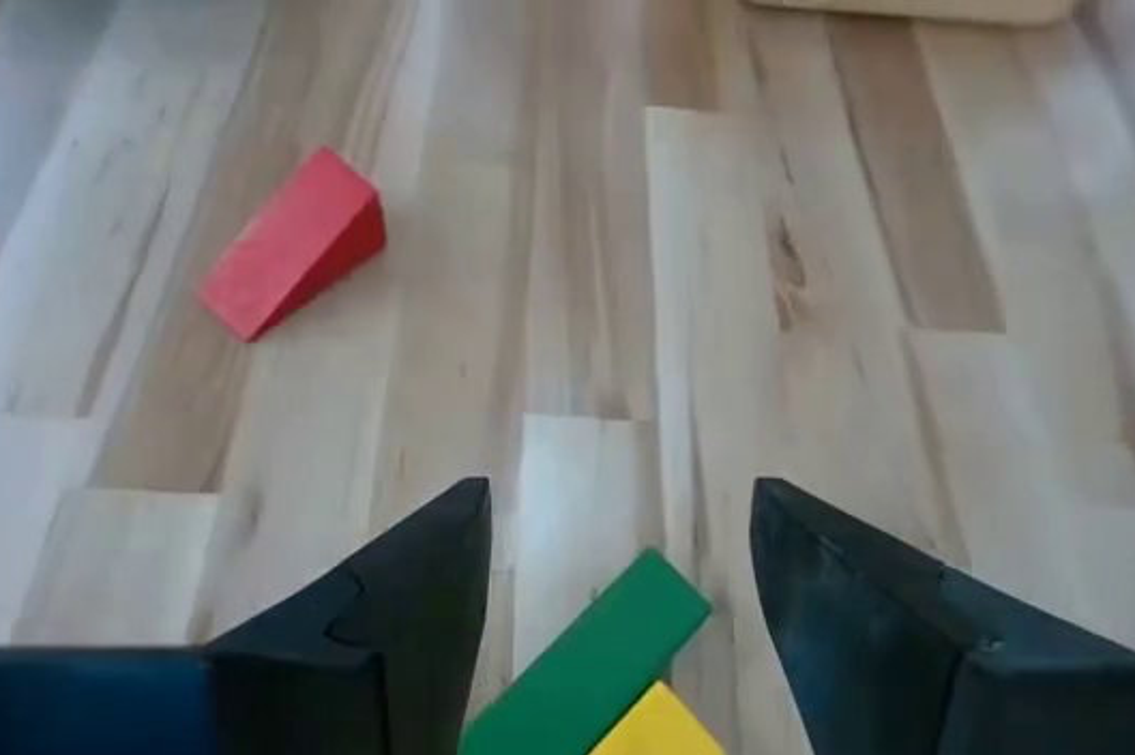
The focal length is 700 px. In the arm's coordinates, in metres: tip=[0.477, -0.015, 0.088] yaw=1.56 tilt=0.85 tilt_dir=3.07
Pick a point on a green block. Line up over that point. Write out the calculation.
Green block: pixel (539, 730)
Where the gripper would land: (581, 618)
Offset right in the picture: about -0.011 m
Offset up in the picture: about -0.026 m
Picture right, in the arm's axes = (cos(yaw), sin(yaw)) = (cos(1.56), sin(1.56)) = (0.011, 1.000)
Picture up, in the arm's axes = (-sin(yaw), cos(yaw)) = (-1.000, 0.011)
Move = offset right * picture right + offset up * picture up = -0.011 * (0.011, 1.000) + (-0.026) * (-1.000, 0.011) = (0.026, -0.011) m
Target = tip + move = (0.477, -0.015) + (0.026, -0.011) = (0.503, -0.026) m
Distance to move = sqrt(0.026^2 + (-0.011)^2) = 0.028 m
Lined up already (within 0.02 m)? 0.028 >= 0.02, so no
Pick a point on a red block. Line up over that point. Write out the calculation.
Red block: pixel (314, 234)
Where the gripper would land: (581, 618)
Offset right in the picture: about -0.087 m
Offset up in the picture: about 0.118 m
Picture right, in the arm's axes = (cos(yaw), sin(yaw)) = (cos(1.56), sin(1.56)) = (0.011, 1.000)
Picture up, in the arm's axes = (-sin(yaw), cos(yaw)) = (-1.000, 0.011)
Move = offset right * picture right + offset up * picture up = -0.087 * (0.011, 1.000) + 0.118 * (-1.000, 0.011) = (-0.119, -0.086) m
Target = tip + move = (0.477, -0.015) + (-0.119, -0.086) = (0.358, -0.101) m
Distance to move = sqrt((-0.119)^2 + (-0.086)^2) = 0.147 m
Lined up already (within 0.02 m)? 0.147 >= 0.02, so no
